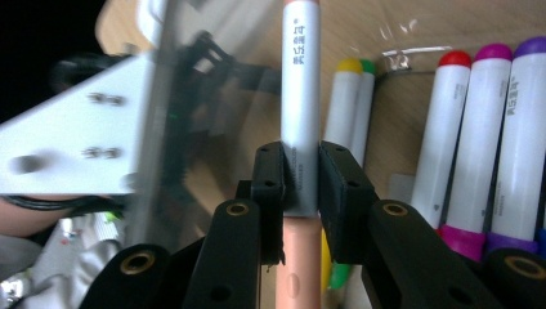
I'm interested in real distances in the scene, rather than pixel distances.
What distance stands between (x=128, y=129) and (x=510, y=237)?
168 millimetres

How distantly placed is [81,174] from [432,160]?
0.520 feet

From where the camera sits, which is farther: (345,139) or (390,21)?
(390,21)

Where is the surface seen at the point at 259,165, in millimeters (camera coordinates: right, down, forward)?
(-4, 4, 90)

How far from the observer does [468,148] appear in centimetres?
13.1

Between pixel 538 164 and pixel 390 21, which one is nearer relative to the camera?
pixel 538 164

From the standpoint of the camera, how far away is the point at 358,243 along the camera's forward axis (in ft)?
0.254

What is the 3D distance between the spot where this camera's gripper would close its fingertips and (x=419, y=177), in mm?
74

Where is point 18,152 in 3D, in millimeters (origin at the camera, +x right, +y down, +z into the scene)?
(-97, -1, 106)

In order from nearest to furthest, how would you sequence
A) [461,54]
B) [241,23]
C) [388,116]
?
[461,54]
[388,116]
[241,23]

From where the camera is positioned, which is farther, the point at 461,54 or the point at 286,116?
the point at 461,54

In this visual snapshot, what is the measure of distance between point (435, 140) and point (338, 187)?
0.289 feet

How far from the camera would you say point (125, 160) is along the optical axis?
11.6 cm

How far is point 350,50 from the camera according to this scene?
0.187 metres

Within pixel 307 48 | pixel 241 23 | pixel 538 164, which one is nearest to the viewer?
pixel 307 48

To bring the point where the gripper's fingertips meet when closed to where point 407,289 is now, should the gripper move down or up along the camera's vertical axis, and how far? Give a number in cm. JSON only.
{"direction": "down", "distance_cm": 1.8}

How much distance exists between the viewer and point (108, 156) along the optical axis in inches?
4.48

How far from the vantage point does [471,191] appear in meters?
0.129

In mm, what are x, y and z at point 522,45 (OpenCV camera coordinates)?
(113, -49, 126)

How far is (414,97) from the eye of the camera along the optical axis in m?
0.164

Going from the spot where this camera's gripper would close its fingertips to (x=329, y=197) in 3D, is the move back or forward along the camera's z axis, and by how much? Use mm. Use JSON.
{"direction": "back", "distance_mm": 25}

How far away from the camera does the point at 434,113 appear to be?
0.141 m

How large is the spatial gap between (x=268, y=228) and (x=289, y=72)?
0.055m

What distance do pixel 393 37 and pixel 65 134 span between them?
181mm

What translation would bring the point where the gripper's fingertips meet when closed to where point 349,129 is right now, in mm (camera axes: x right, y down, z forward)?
(33, -20, 40)

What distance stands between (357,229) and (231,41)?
0.215 meters

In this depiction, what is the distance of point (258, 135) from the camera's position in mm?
223
